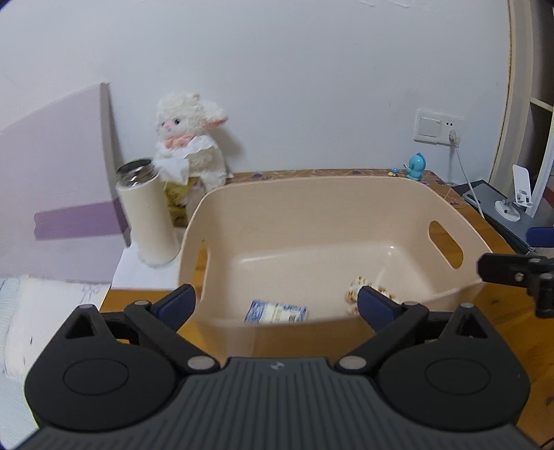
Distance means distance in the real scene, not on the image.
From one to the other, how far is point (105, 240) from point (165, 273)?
0.371 meters

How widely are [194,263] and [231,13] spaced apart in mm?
534

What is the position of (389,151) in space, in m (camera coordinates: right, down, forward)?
(0.303, -0.202, 0.642)

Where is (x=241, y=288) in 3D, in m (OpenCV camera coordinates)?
(-0.049, 0.084, 0.333)

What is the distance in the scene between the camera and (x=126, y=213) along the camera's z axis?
12.50 inches

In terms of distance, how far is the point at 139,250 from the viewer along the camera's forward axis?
0.359 m

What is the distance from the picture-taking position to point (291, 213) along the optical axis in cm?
34.9

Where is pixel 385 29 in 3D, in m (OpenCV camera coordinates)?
(0.260, -0.473, 0.451)

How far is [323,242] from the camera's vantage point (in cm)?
37.9

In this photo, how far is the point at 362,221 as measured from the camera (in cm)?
36.5

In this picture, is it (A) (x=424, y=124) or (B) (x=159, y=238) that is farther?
(A) (x=424, y=124)

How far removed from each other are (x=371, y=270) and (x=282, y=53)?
1.590ft

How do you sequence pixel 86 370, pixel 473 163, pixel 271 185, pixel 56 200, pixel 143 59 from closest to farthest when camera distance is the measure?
pixel 86 370
pixel 271 185
pixel 143 59
pixel 56 200
pixel 473 163

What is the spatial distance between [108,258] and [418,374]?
2.480 feet

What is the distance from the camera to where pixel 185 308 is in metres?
0.126

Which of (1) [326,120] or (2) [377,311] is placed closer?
(2) [377,311]

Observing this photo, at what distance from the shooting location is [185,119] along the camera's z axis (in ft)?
1.503

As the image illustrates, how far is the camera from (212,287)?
0.925 ft

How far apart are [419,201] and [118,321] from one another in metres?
0.364

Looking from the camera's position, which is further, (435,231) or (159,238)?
(435,231)

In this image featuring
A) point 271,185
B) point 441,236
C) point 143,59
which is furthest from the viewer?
point 143,59

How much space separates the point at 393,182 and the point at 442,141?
1.540 feet

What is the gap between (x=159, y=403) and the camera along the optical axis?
42 mm
